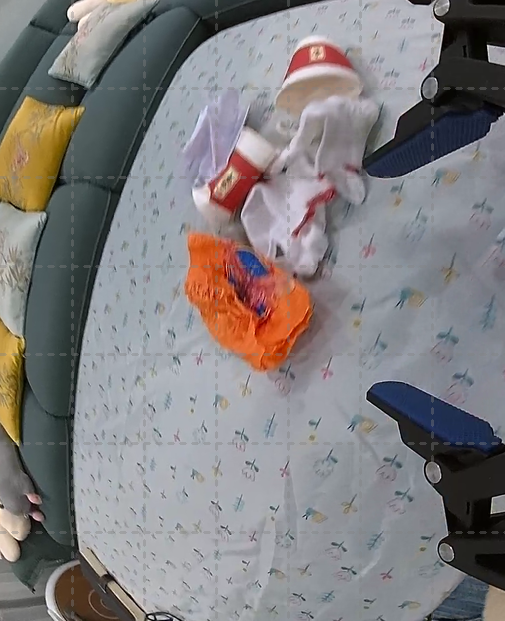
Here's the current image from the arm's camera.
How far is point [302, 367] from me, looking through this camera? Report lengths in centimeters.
about 24.7 cm
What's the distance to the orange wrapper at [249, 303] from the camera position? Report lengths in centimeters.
about 27.5 cm
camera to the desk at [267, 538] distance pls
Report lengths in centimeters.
about 24.8 cm
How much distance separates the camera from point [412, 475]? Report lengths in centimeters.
about 18.4 cm
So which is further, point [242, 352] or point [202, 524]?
point [202, 524]
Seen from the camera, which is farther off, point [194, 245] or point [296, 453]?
point [194, 245]
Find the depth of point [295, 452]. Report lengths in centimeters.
about 24.3 cm
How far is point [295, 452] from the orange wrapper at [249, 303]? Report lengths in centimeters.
about 13.4 cm
